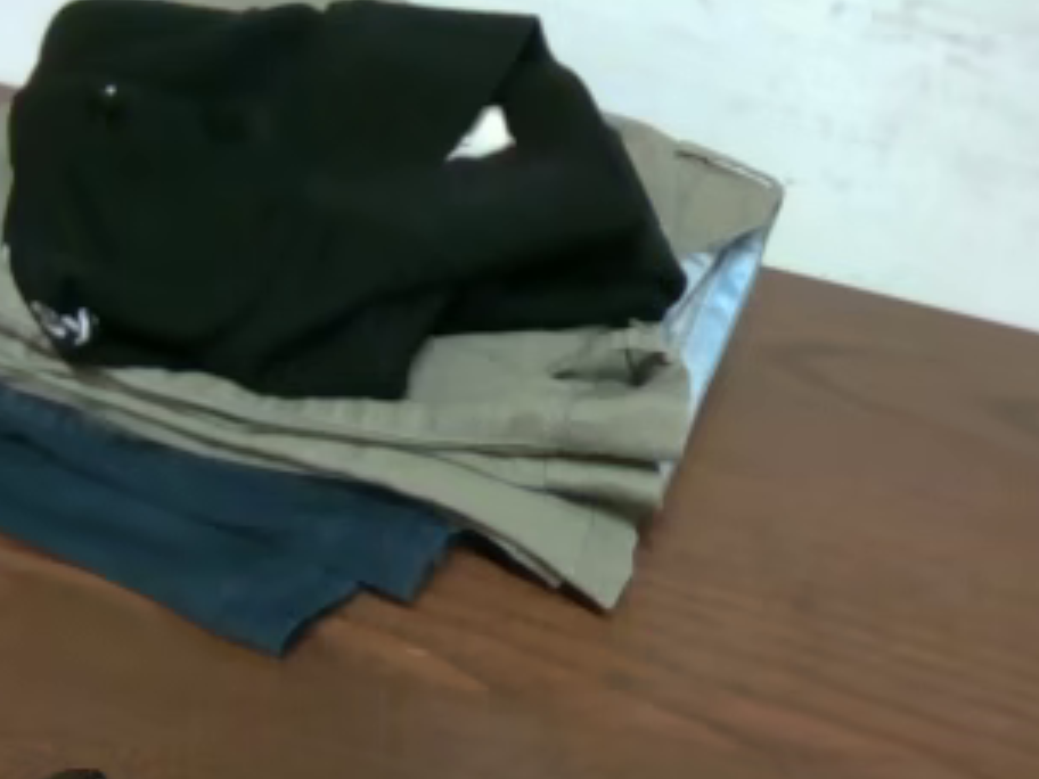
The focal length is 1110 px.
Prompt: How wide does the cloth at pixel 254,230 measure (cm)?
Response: 20 centimeters

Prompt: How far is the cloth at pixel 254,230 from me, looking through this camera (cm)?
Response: 33 centimeters

